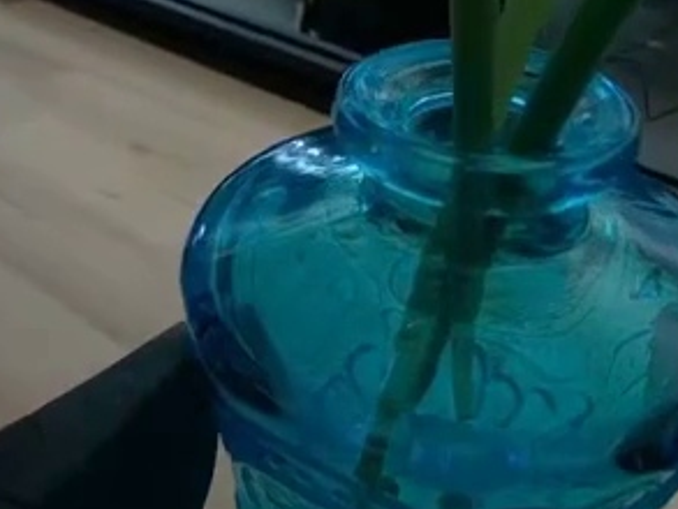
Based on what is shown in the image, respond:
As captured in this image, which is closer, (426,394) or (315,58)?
(426,394)

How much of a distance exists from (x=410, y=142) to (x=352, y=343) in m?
0.021

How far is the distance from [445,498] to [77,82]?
26.1 cm

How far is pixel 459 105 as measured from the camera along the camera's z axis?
77 mm

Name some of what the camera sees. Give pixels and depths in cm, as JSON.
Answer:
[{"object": "teal vase", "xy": [463, 359], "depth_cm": 7.5}]

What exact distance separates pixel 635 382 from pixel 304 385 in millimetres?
33

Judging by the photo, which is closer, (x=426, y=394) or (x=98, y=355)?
(x=426, y=394)

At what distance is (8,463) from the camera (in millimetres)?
67

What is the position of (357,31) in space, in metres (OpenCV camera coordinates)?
(0.058, -0.657, 2.185)

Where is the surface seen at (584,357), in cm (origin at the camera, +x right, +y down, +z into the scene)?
(2.5, 1.0, 7.4)

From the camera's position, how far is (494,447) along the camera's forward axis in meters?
0.072

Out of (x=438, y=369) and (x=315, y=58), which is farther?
(x=315, y=58)

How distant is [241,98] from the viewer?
29.3 cm

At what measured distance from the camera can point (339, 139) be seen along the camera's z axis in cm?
8.4

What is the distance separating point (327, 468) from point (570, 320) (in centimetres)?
2.9

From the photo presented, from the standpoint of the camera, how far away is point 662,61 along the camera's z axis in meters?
2.460

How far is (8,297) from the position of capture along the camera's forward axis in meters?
0.197

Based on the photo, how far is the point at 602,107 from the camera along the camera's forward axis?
3.10 inches
